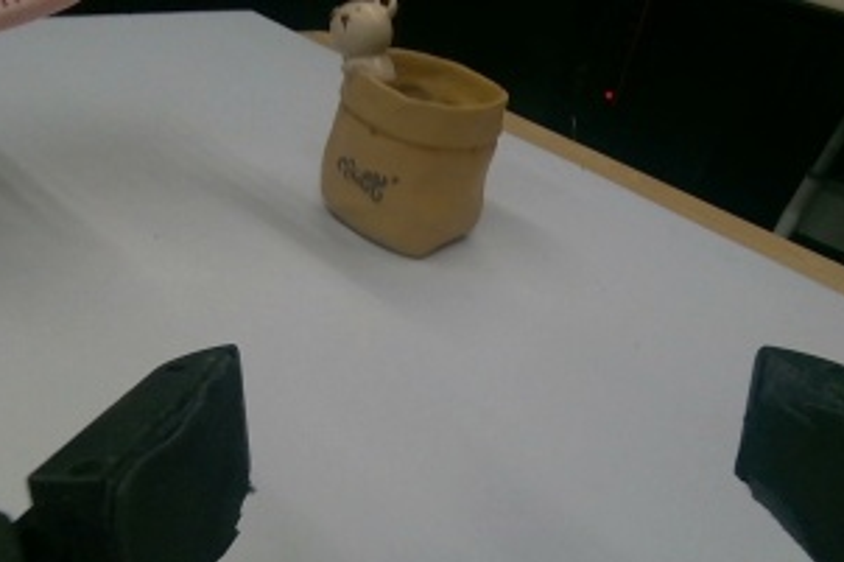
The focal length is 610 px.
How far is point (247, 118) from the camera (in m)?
0.40
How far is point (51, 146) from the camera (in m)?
0.33
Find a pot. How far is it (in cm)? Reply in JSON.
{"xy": [409, 155], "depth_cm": 26.8}
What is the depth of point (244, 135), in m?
0.38
